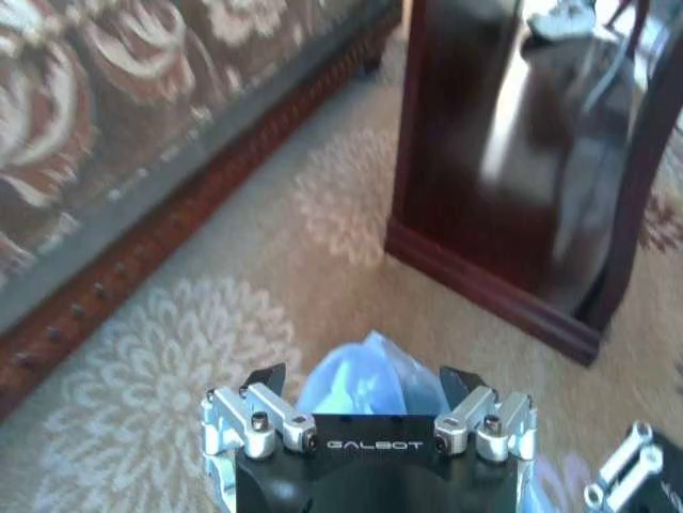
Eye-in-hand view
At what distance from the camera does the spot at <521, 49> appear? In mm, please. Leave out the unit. 514
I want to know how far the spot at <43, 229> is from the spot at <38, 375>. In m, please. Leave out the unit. 0.217
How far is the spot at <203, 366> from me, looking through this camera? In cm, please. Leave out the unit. 63.9
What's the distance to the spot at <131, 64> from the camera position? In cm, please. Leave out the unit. 45.8
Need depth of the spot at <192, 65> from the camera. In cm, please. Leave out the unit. 52.8
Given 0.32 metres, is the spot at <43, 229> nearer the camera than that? No.
